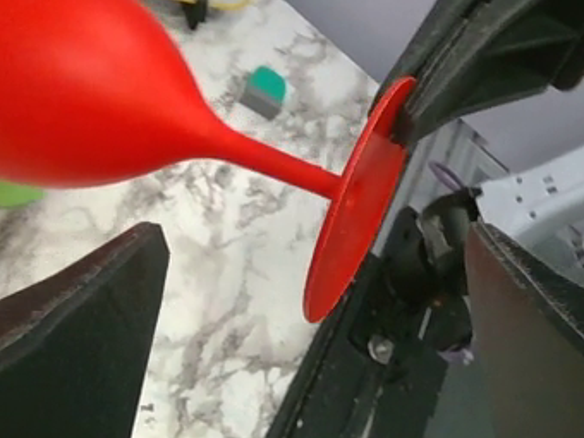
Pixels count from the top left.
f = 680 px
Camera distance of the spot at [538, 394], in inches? 3.7 inches.
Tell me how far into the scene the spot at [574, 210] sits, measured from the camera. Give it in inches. 22.0 inches.
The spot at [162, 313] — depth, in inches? 22.3 inches.
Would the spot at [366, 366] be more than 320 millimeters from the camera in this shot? Yes.
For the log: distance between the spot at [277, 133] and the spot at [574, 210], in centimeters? 32.1 centimeters.
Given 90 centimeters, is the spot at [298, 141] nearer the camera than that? Yes.
